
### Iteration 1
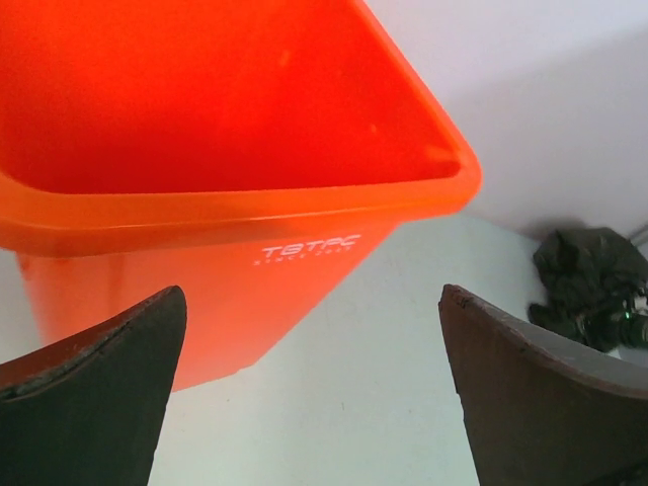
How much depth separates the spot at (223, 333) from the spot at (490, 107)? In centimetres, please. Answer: approximately 38.0 cm
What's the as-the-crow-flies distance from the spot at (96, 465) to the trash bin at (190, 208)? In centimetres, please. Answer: approximately 11.4 cm
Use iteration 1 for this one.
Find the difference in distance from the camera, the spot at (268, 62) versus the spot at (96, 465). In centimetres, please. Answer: approximately 36.6 cm

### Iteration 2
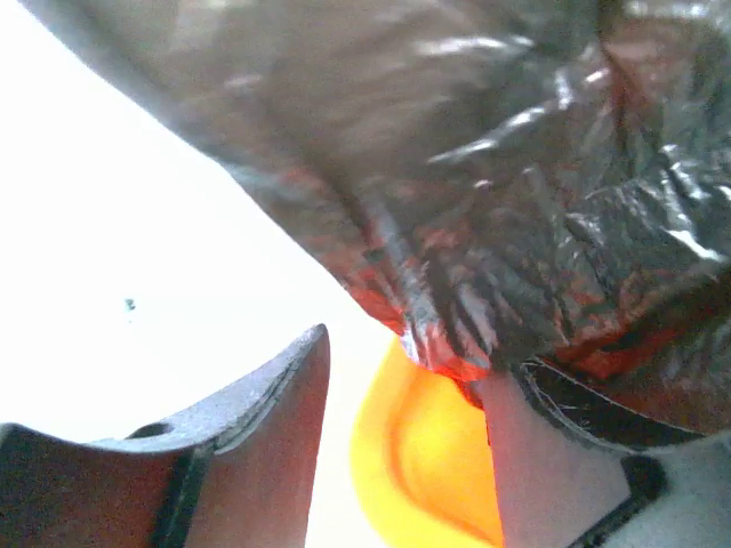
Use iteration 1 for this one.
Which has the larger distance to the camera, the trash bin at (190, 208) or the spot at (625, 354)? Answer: the spot at (625, 354)
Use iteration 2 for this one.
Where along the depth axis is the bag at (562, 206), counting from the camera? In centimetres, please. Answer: approximately 10.0 cm

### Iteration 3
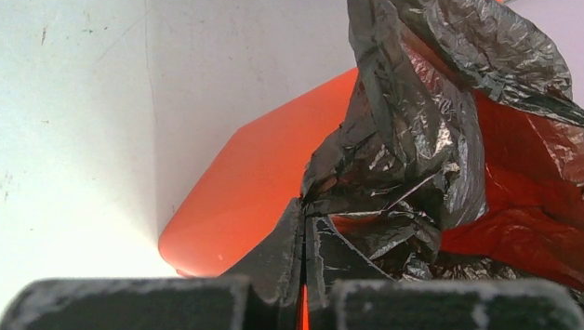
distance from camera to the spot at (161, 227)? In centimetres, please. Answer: approximately 51.5 cm
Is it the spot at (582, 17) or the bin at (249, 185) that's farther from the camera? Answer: the spot at (582, 17)
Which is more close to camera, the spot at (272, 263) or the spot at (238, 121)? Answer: the spot at (272, 263)
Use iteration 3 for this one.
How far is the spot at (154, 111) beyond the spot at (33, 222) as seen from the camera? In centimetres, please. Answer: approximately 8.7 cm
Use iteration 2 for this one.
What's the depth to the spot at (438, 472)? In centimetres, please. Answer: approximately 18.6 cm
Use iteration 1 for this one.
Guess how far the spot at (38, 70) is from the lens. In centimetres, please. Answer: approximately 36.2 cm
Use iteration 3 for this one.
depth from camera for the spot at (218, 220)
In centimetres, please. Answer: approximately 40.6 cm
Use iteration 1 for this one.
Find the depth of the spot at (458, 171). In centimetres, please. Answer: approximately 29.5 cm
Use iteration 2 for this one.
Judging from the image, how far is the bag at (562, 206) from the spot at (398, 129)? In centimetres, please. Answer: approximately 3.8 cm
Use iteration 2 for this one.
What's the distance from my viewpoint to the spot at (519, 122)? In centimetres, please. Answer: approximately 9.7 cm
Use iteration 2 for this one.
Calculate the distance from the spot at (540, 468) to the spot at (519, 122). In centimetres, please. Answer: approximately 6.5 cm
